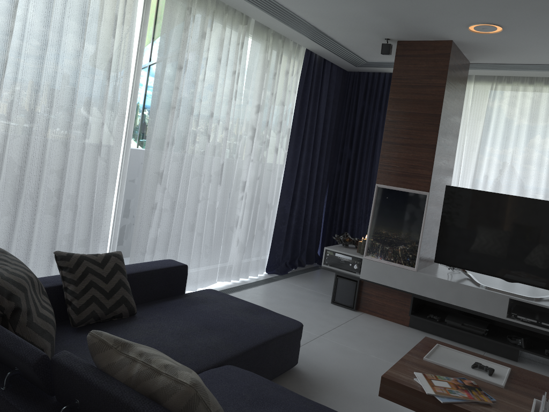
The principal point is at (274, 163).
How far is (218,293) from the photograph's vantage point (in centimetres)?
339

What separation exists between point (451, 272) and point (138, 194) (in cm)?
287

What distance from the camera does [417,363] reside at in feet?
8.33

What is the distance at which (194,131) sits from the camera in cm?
402

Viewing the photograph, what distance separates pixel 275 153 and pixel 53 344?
3.35 m

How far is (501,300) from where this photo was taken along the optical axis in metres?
3.75

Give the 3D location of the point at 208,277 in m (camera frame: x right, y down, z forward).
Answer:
(-0.62, 1.06, 4.42)

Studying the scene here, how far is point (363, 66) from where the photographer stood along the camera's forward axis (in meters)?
5.74

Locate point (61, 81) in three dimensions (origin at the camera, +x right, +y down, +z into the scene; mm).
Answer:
(-1372, -532, 3057)

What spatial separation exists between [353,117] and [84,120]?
3.72m

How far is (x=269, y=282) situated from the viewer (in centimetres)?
496

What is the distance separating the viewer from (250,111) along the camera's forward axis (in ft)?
15.3

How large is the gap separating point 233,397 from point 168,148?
225cm

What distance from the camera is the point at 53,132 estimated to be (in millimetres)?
3060

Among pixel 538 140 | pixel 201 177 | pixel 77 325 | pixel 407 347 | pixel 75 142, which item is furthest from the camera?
pixel 538 140

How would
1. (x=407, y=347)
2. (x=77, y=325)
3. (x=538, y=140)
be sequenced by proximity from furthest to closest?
(x=538, y=140), (x=407, y=347), (x=77, y=325)

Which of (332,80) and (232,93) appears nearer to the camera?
(232,93)

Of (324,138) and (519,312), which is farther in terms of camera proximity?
(324,138)

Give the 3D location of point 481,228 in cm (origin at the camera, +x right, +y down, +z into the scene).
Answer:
(177, 55, 406)

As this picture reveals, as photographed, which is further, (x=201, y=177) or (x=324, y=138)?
(x=324, y=138)

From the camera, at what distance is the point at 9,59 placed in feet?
9.07

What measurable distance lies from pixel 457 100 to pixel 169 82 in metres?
2.72

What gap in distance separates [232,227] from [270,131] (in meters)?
1.08
